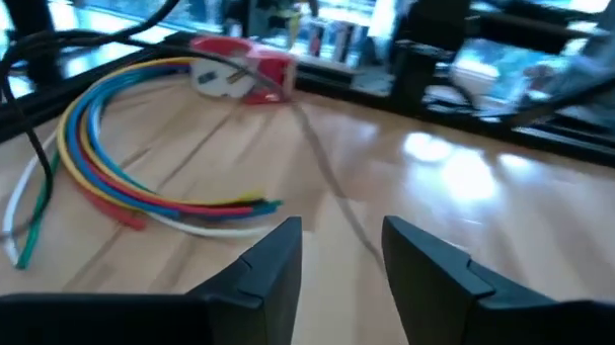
**Is the point at [319, 198] less than 30 inches away from where the picture was taken?**
Yes.

**43 inches — is the point at [386, 86] closer than that to the camera?**
Yes.

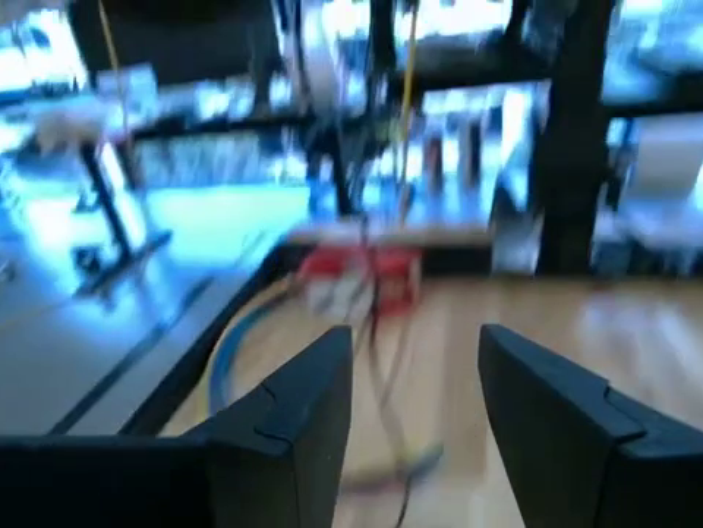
**Is the point at [32, 348] less than 50 inches away from where the picture was taken?**
No.

**30 inches — is the point at [380, 439] closer than that to the camera?**
Yes.

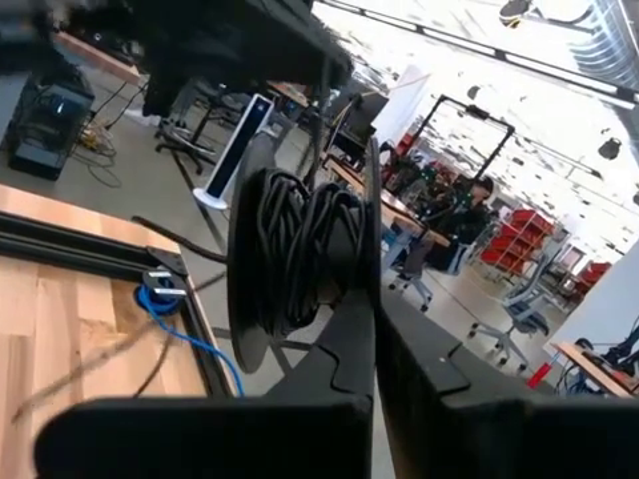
**Is the point at [633, 60] less than 90 inches away from where the picture was taken?**
No.

**8 inches — is the point at [316, 249] closer than that to the camera?**
Yes.

